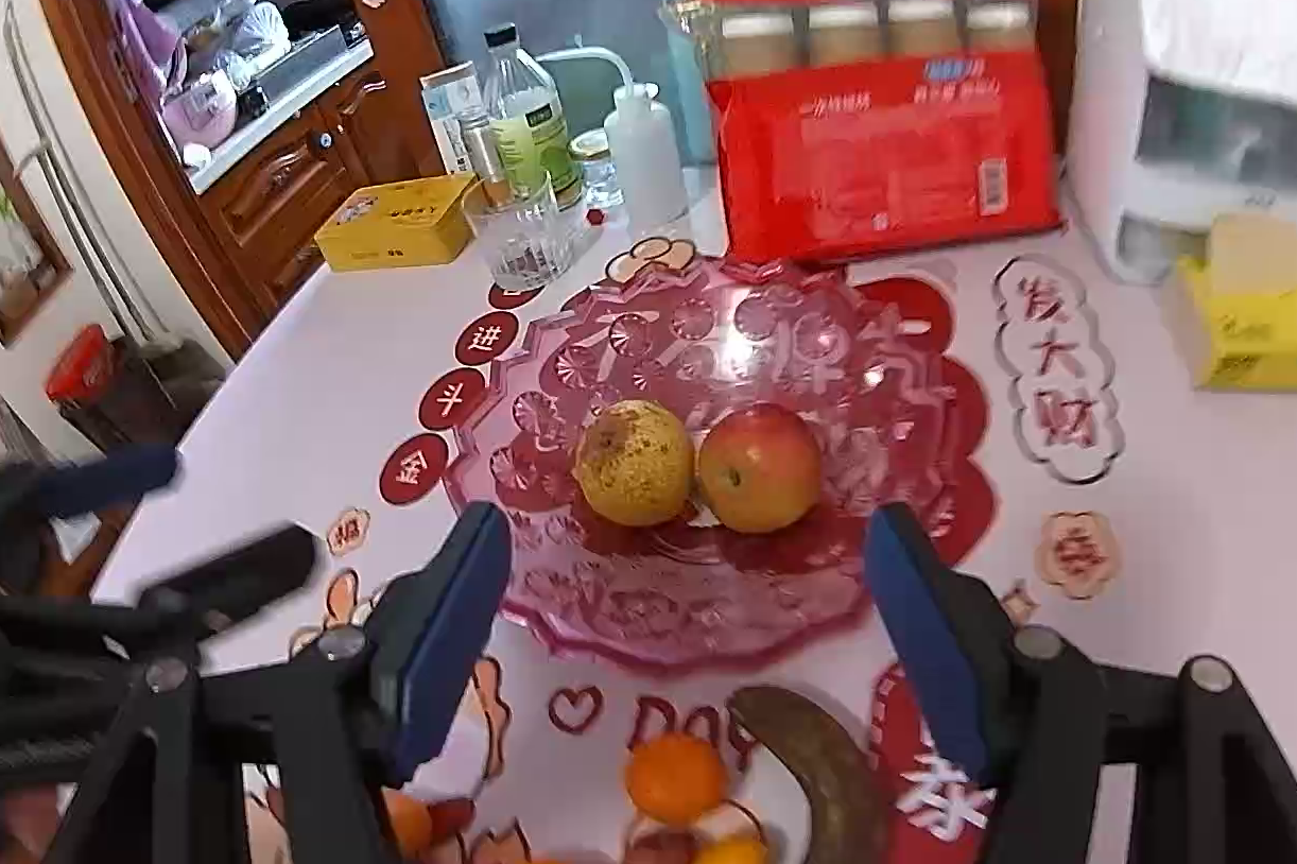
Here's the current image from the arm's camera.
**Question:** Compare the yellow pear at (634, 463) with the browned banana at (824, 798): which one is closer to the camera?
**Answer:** the browned banana

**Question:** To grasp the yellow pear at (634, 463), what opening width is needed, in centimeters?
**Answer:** 6.7 centimeters

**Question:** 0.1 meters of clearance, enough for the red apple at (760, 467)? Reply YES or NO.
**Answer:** YES

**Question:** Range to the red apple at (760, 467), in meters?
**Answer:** 0.325 meters

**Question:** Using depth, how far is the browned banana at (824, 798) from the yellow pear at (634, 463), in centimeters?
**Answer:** 19.5 centimeters

